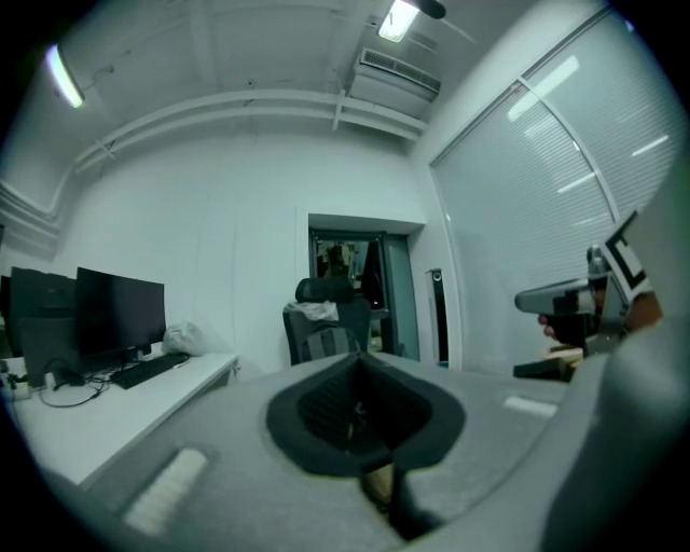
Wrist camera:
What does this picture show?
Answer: A fisheye view of a white-walled office with computer monitors on a white desk, a dark office chair near a window, and gripper parts in the foreground.
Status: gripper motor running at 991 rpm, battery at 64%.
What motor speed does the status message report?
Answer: 991 rpm
Please verify whether the lens is less than 60 cm from the chair at (x=315, y=292).
Answer: no
I want to know how far the spot at pixel (x=289, y=192) is from the camera. In centimeters, please.
Answer: 120.4 cm
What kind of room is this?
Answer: An office
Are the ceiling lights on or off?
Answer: The ceiling lights are on.
